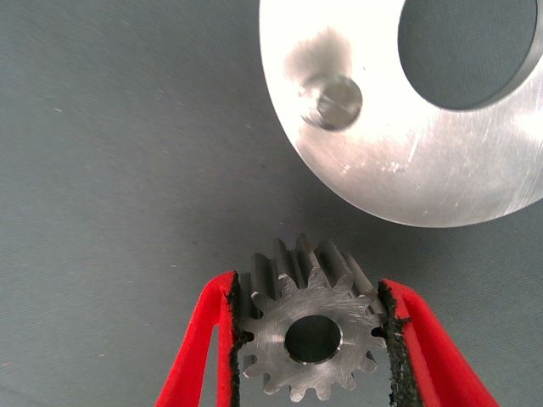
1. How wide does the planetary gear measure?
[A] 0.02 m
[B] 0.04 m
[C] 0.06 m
[B] 0.04 m
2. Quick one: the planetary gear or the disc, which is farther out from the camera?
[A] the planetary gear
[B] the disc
[B] the disc
